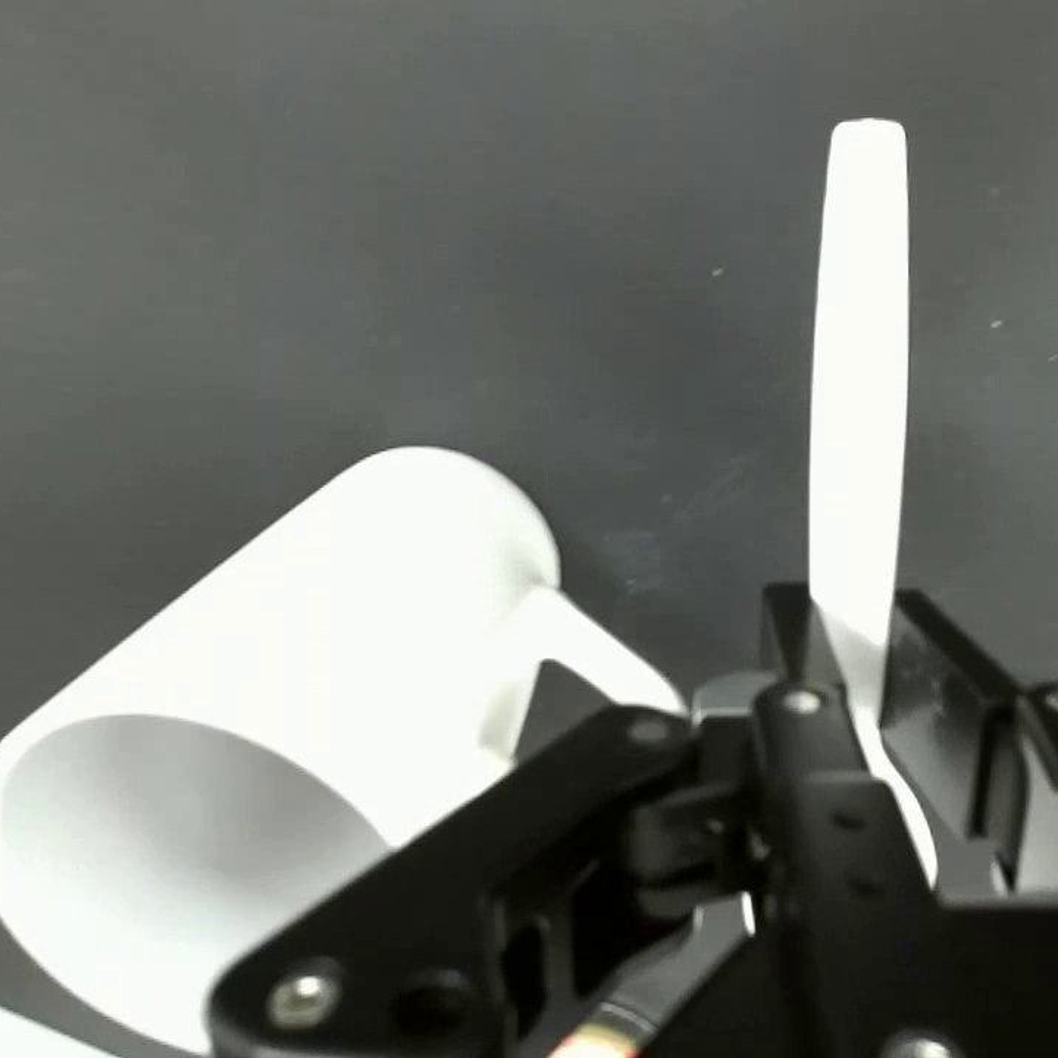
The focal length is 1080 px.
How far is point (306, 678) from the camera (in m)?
0.176
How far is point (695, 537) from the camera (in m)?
0.291
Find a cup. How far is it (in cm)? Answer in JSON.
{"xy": [353, 619], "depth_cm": 19.7}
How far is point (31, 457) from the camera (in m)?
0.307
